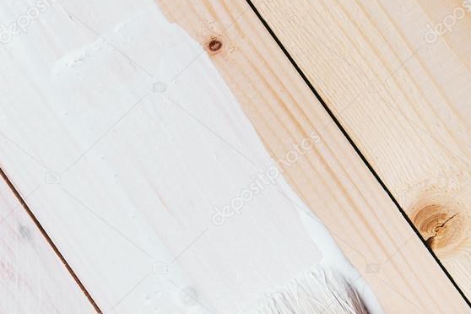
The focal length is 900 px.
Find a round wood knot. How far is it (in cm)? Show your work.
Pixel: (440, 226)
Opposite edges: (415, 204), (462, 245)
Span in the image = sqrt((462 - 415)^2 + (245 - 204)^2) = 62 px
Actual span: about 2.7 cm
Distance = focal length * actual span / span in the image = 900 * 2.7 / 62 = 39.2 cm
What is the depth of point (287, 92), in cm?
38.8
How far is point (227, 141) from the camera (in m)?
0.390
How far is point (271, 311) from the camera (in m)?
0.382
